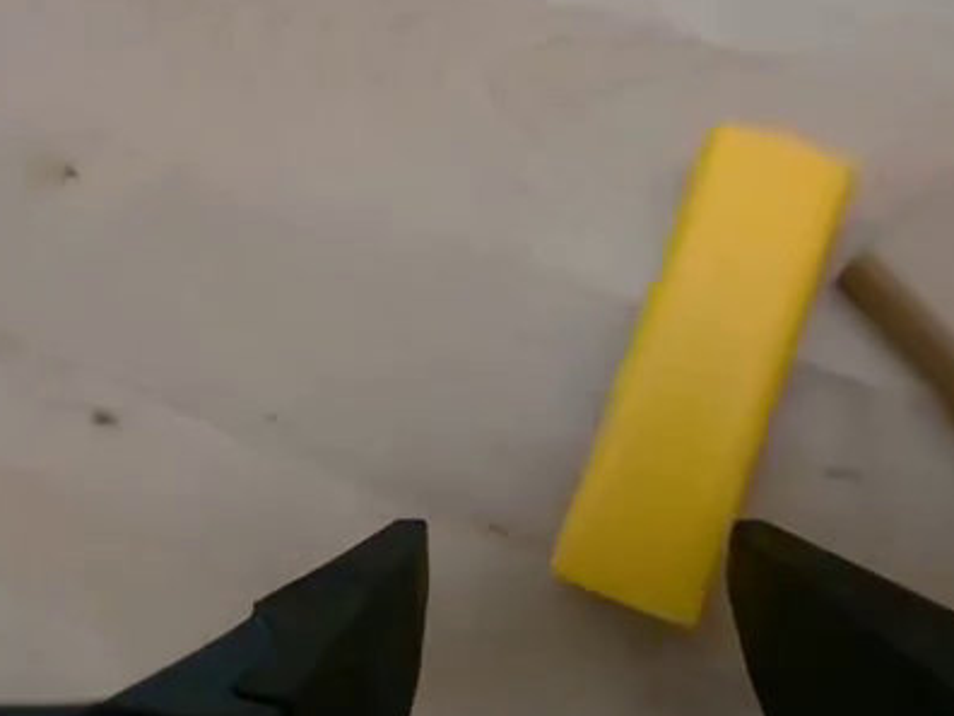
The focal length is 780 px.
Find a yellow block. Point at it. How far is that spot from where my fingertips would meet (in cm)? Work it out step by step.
Where the fingertips would meet: at (587, 543), depth ≈ 10.9 cm
Yellow block: at (709, 358), depth ≈ 10.9 cm
Forward = object depth − fingertip depth = 10.9 − 10.9 = 0.0 cm
Right of the fingertips ≈ 1.7 cm
Down from the fingertips ≈ -2.6 cm
Total distance = √(forward² + right² + down²) = √(0.0² + 1.7² + (-2.6)²) = 3.1 cm
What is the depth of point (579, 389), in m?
0.13
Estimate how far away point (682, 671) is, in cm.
12.1
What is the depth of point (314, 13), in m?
0.14
